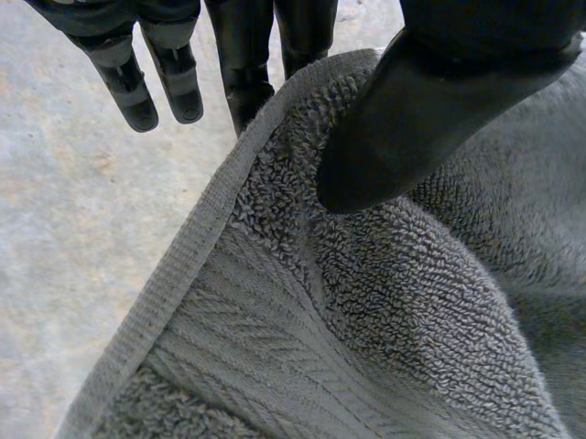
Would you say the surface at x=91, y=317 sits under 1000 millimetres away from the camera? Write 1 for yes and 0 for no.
1
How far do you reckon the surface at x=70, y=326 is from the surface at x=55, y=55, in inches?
The Euclidean distance from the surface at x=70, y=326 to the surface at x=55, y=55 measures 18.1 inches.
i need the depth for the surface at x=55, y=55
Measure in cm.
The camera is separated from the surface at x=55, y=55 by 60.0 centimetres.
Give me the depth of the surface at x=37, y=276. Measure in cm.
The surface at x=37, y=276 sits 58.9 centimetres from the camera.
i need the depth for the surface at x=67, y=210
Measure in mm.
The surface at x=67, y=210 lies at roughly 604 millimetres from the camera.
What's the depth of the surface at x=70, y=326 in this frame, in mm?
The z-distance from the camera to the surface at x=70, y=326 is 604 millimetres.
